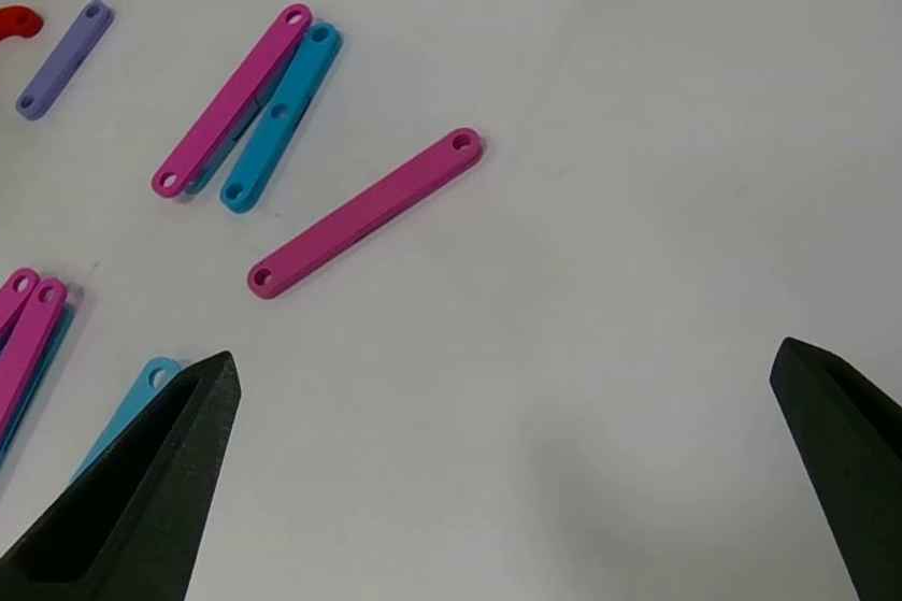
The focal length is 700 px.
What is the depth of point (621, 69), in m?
0.327
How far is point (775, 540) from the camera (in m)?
0.242
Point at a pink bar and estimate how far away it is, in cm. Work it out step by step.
Location: (449, 157)
Edge pixels: (251, 289), (479, 137)
Span in pixels = √((479 - 251)² + (289 - 137)²) = 274 px
Physical span ≈ 12.7 cm
Distance from the camera = focal length × physical span / span in pixels = 700 × 12.7 / 274 = 32.4 cm
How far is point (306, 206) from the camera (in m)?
0.345
